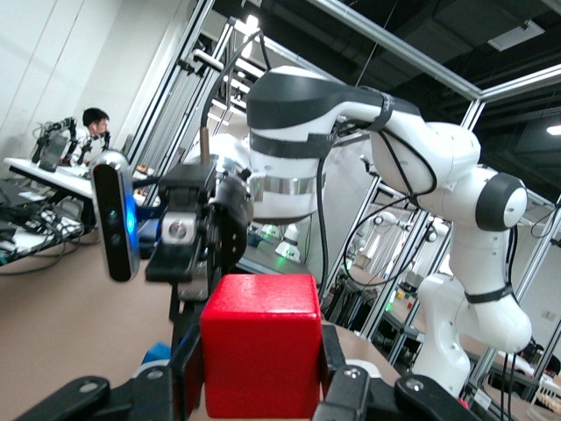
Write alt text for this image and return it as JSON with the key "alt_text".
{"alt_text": "A red block between the jaws of a black gripper, with a white robot arm and metal frames in a lab behind it"}

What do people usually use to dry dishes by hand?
A dish towel

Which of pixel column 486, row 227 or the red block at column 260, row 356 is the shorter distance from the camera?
The red block at column 260, row 356.

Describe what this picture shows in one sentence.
A gripper holds a red block in a lab, with a large white robot arm on the right and a person at a desk in the background.

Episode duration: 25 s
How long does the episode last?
The episode lasts 25 seconds.

